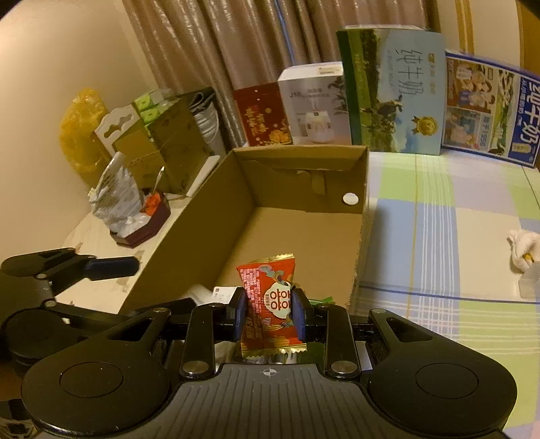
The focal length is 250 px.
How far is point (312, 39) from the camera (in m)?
1.008
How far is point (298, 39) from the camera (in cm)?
101.9
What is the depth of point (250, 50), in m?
1.183
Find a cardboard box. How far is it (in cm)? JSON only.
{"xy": [312, 90], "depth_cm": 43.2}
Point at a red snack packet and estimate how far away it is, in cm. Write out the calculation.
Location: (267, 279)
Opposite edges: (262, 259), (274, 353)
Span in pixels = sqrt((274 - 262)**2 + (353 - 259)**2) = 95 px
Physical span ~ 5.4 cm
Distance from the camera = focal length * physical span / span in pixels = 250 * 5.4 / 95 = 14.2 cm
